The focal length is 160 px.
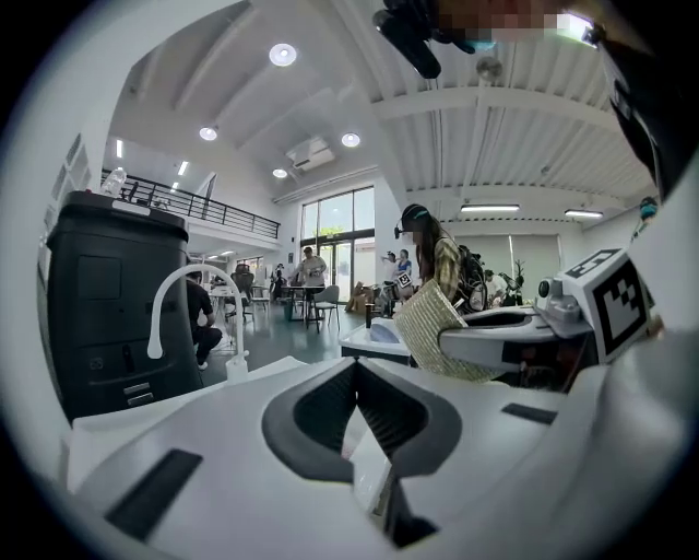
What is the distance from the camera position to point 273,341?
2201 millimetres

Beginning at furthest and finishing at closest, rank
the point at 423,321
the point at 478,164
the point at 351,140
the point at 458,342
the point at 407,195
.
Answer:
the point at 351,140 → the point at 407,195 → the point at 478,164 → the point at 423,321 → the point at 458,342

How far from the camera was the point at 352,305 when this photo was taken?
4.395m

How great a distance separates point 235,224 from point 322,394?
6.606m

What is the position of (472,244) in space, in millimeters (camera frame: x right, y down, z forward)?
(3127, -873, 3719)

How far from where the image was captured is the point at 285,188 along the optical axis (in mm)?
5660

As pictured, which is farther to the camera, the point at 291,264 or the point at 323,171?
the point at 291,264

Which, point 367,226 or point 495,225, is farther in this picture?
point 367,226

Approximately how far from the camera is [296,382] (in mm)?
66

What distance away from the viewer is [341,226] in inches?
214.90

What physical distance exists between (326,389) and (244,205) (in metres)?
6.702

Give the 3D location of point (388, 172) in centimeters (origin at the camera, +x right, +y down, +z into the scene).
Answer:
(52.4, -154.8, 215.3)

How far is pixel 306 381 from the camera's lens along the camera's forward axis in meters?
0.067

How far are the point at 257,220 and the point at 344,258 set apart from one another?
365.8 cm

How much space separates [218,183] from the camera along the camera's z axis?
3.950 metres

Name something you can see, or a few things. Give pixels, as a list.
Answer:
- white faucet (155,338)

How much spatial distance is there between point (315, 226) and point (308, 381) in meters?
6.398

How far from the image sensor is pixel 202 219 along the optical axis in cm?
399.0
